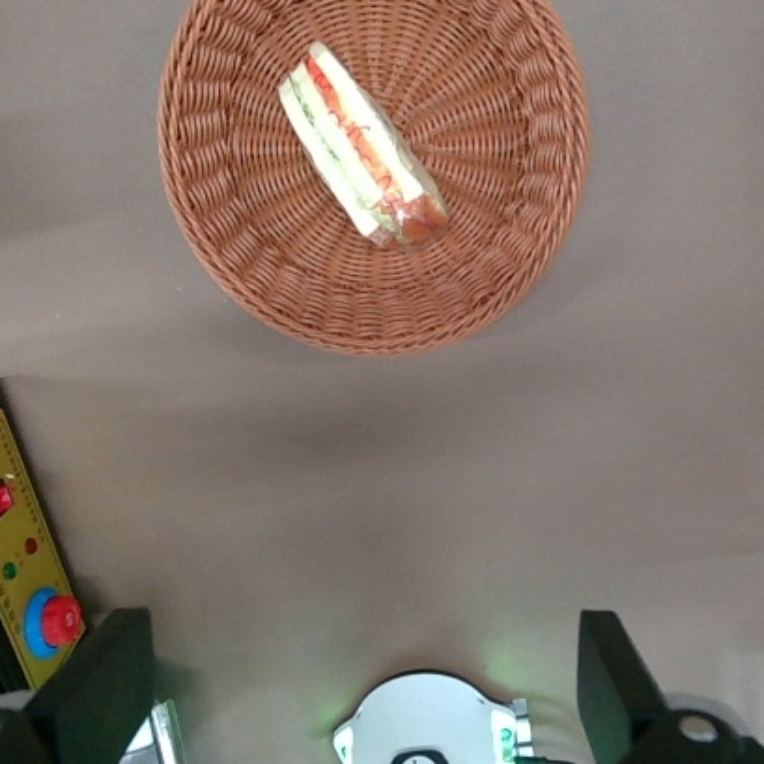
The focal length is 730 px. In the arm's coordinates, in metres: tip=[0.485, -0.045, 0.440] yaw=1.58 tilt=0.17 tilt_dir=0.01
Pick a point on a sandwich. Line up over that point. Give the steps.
Sandwich: pixel (380, 183)
Spot straight below the gripper: (406, 273)
Offset right in the picture ~ -0.012 m
Offset up in the picture ~ 0.075 m
Picture right, in the arm's axes = (cos(yaw), sin(yaw)) = (cos(1.58), sin(1.58)) = (-0.009, 1.000)
Picture up, in the arm's axes = (-sin(yaw), cos(yaw)) = (-1.000, -0.009)
Move = offset right * picture right + offset up * picture up = -0.012 * (-0.009, 1.000) + 0.075 * (-1.000, -0.009) = (-0.075, -0.013) m
Target = tip + move = (0.485, -0.045) + (-0.075, -0.013) = (0.410, -0.058) m
Distance to move = sqrt((-0.075)**2 + (-0.013)**2) = 0.076 m
Lined up to begin with (within 0.02 m)? 0.076 >= 0.02, so no
